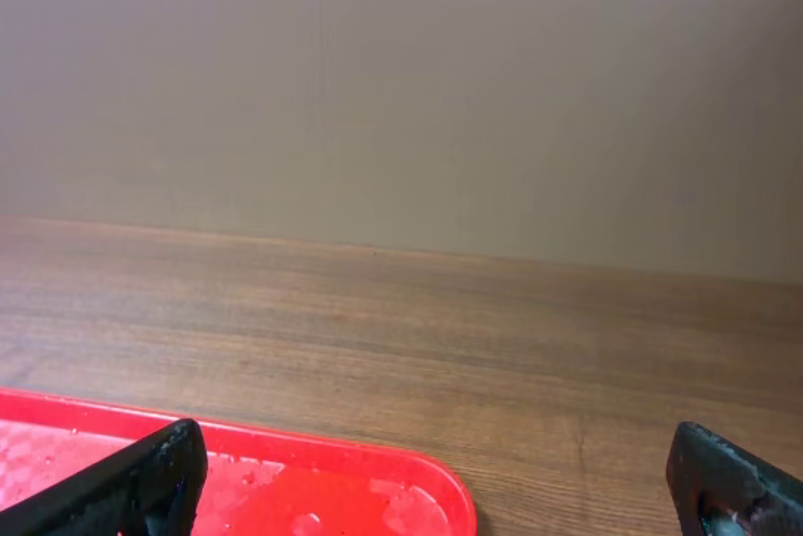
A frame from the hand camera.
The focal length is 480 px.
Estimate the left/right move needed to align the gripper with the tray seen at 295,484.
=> 8.9 centimeters left
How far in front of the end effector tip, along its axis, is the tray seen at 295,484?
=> 14.2 centimeters
